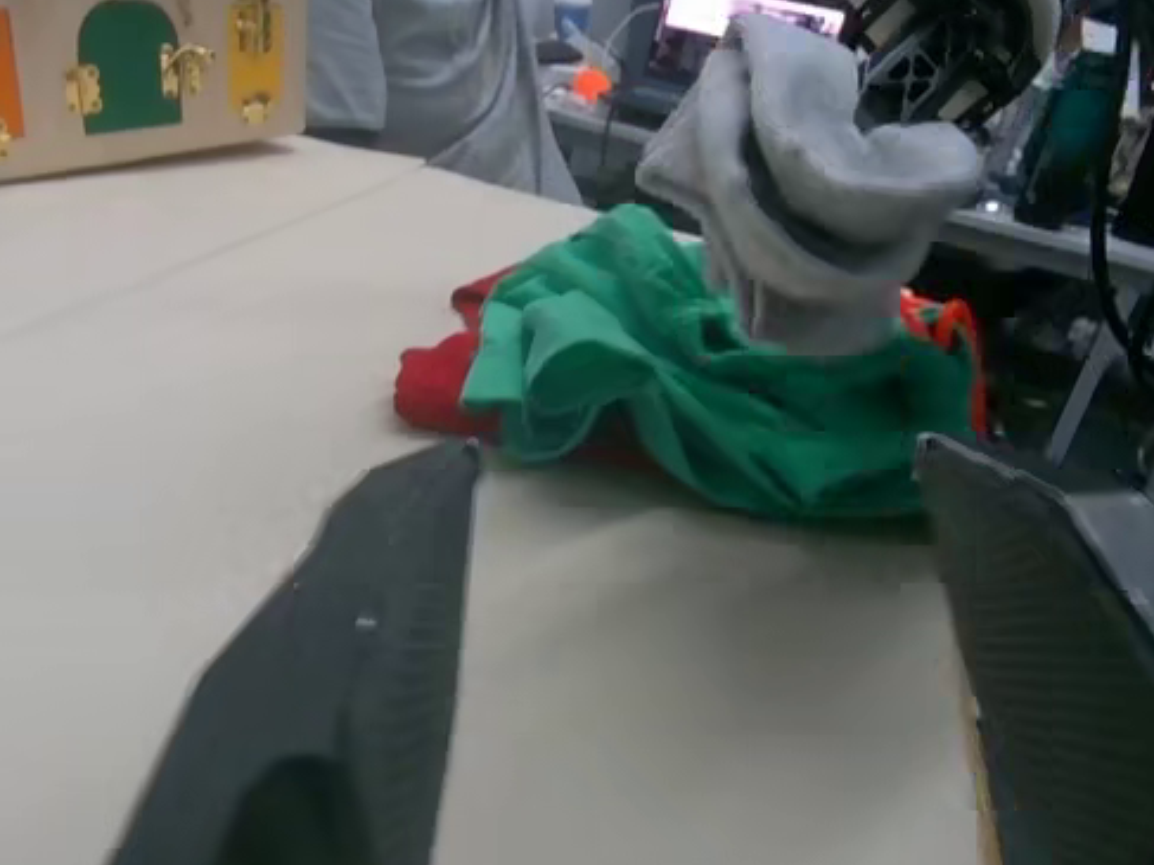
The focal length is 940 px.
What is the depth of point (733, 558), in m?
0.330
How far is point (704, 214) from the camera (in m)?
0.277
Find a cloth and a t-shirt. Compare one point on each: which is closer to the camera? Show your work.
Cloth: at (610, 323), depth ≈ 34.8 cm
T-shirt: at (420, 50), depth ≈ 89.3 cm
Compare the depths: 34.8 < 89.3
Closer to the camera: cloth
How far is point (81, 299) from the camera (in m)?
0.430
